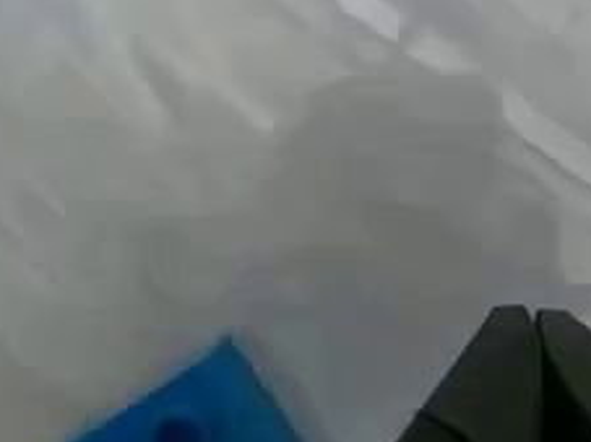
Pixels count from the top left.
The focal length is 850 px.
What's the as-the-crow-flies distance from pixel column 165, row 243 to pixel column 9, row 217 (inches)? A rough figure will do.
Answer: about 1in
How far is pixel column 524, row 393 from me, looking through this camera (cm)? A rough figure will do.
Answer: about 8cm
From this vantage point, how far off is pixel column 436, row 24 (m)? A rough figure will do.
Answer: about 0.14m
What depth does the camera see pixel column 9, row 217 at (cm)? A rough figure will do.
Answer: about 16cm
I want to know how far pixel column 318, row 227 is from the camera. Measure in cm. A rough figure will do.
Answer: about 15cm
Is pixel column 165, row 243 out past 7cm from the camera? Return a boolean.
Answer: true
